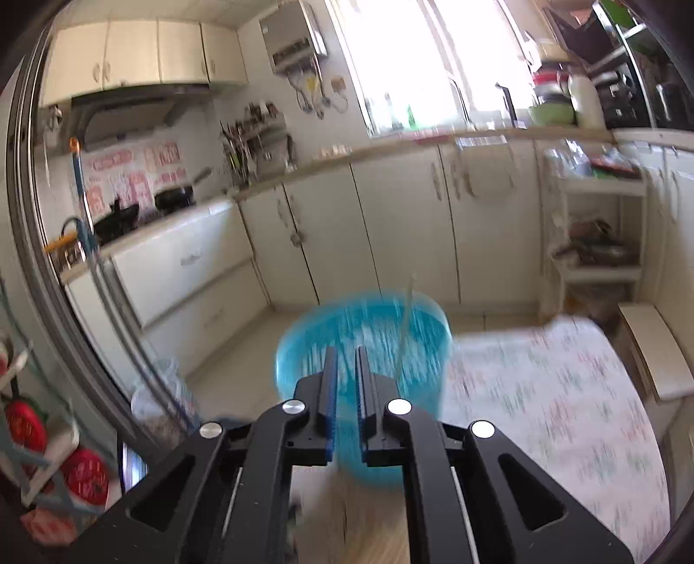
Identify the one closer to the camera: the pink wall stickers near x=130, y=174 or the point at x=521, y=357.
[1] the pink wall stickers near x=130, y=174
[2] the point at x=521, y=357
[2] the point at x=521, y=357
